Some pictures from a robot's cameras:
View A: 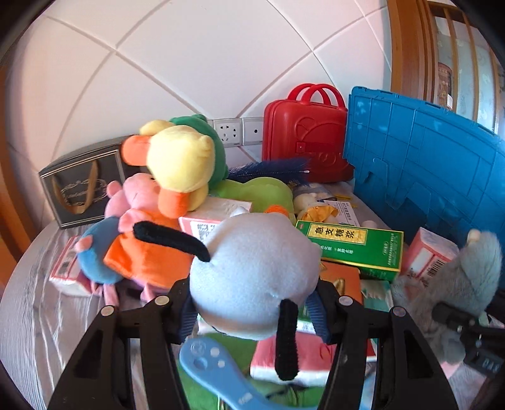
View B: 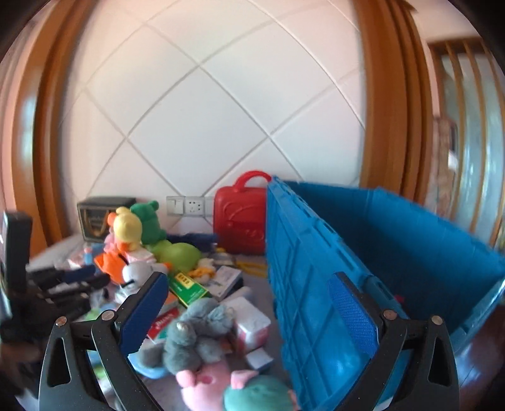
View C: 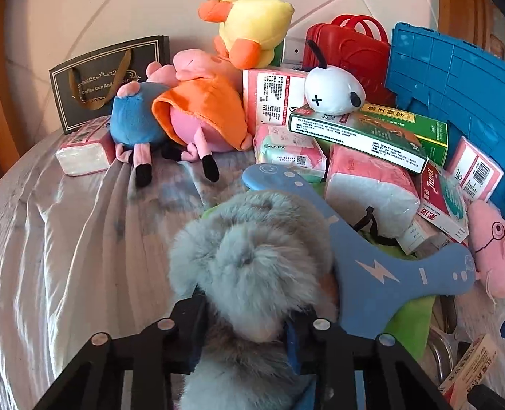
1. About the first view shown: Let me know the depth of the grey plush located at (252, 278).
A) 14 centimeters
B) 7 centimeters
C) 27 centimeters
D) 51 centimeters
B
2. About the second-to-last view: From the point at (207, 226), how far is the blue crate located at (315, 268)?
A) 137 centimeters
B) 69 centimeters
B
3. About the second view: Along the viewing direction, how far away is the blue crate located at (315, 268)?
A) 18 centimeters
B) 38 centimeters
A
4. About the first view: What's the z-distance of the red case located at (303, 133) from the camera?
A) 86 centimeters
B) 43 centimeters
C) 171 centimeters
B
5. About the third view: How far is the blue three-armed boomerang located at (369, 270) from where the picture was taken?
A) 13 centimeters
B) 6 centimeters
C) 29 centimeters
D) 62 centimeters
A
